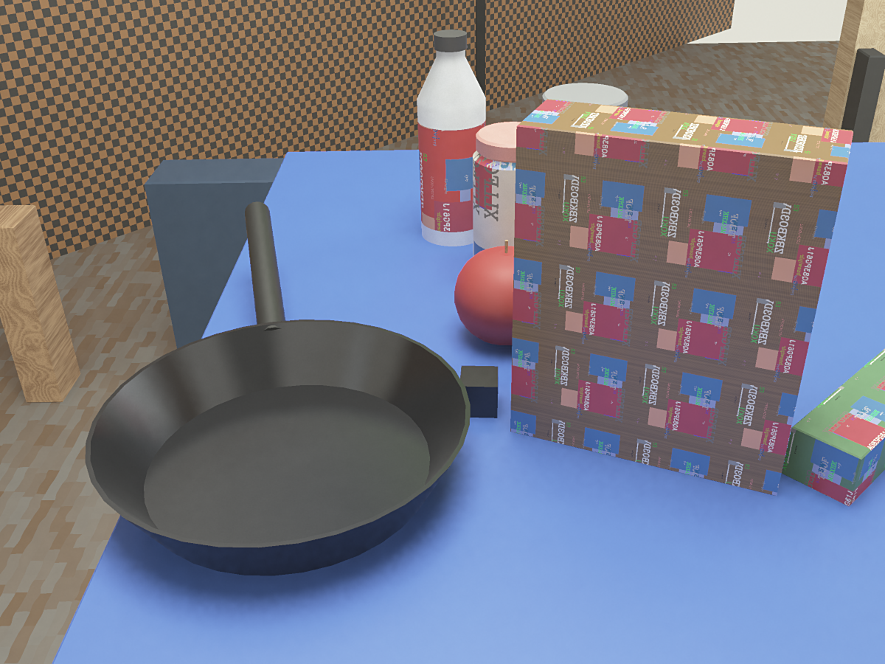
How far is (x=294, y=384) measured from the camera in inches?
26.94

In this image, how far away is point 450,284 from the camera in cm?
82.7

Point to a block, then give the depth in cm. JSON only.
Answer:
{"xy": [481, 389], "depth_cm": 63.9}

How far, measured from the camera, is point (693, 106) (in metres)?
4.034

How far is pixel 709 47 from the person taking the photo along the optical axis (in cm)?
491.8

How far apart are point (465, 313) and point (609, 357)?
0.163 meters

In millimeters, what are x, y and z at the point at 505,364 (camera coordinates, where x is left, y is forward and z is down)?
(-49, 711, 25)

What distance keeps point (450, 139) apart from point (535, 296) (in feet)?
1.020

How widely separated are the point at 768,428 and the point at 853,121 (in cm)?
240.0

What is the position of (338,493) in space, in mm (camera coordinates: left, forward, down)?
(65, 579, 102)

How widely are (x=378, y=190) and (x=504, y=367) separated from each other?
0.385m

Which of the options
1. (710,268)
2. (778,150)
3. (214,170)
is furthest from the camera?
(214,170)

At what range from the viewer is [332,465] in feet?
1.978

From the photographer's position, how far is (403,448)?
617mm

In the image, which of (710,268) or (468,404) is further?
(468,404)

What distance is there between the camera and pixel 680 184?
502mm

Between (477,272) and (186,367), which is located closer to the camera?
(186,367)

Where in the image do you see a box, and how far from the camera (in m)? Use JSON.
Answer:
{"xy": [669, 283], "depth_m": 0.533}

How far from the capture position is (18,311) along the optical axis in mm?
2041
